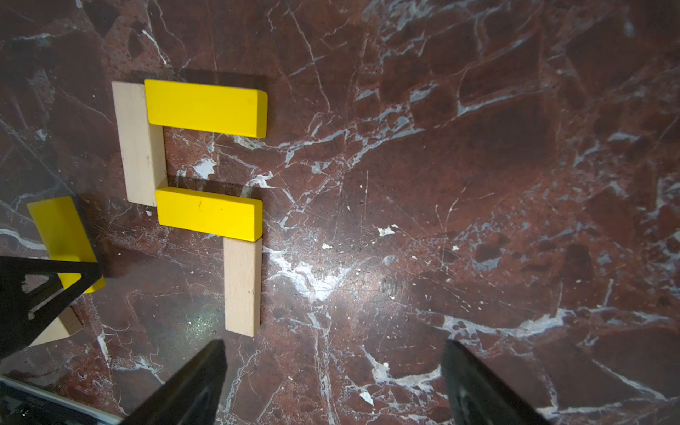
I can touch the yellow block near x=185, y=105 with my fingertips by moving 11.0 cm to the left, 7.5 cm up and 12.6 cm forward.
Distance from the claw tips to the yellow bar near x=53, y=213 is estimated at 29.6 cm.
